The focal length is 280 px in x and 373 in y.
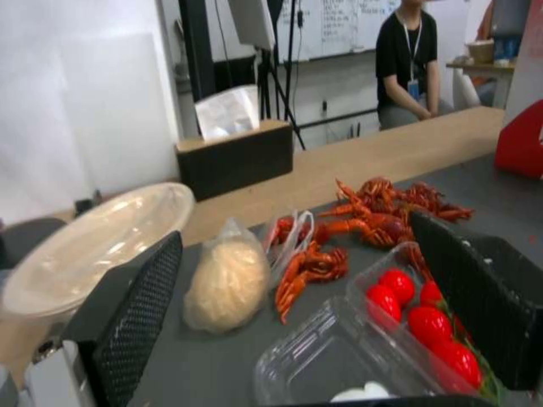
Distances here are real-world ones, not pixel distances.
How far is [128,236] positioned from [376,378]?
0.316 meters

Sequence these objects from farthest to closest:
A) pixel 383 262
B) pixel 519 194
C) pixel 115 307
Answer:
1. pixel 519 194
2. pixel 383 262
3. pixel 115 307

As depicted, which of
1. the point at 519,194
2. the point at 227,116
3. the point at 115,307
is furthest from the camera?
the point at 227,116

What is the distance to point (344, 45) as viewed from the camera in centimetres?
250.3

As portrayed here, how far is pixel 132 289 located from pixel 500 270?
4.24 inches

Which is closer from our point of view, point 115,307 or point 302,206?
point 115,307

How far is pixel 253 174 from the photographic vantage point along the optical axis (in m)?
0.545

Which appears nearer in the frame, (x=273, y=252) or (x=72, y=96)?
(x=273, y=252)

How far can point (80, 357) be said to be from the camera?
6.7cm

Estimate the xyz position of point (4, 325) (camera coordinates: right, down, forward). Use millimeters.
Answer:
(-309, 103, 314)

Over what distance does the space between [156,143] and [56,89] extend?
0.177 metres

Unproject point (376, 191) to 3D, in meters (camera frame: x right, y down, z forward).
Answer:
(0.155, -0.017, 0.405)

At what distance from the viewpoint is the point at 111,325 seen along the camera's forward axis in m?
0.074

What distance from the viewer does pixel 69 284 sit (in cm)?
27.5

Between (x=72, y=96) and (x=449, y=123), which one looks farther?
(x=449, y=123)

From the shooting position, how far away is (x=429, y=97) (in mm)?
1913

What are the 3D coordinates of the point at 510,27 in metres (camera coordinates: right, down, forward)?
(1.072, -0.604, 1.222)

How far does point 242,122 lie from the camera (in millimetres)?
554

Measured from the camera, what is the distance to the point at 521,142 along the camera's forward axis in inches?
17.27

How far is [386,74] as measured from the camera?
187.0 cm

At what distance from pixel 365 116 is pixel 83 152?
287.7cm

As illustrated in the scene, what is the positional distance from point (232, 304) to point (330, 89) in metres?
2.776

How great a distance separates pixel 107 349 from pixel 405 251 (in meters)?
0.299
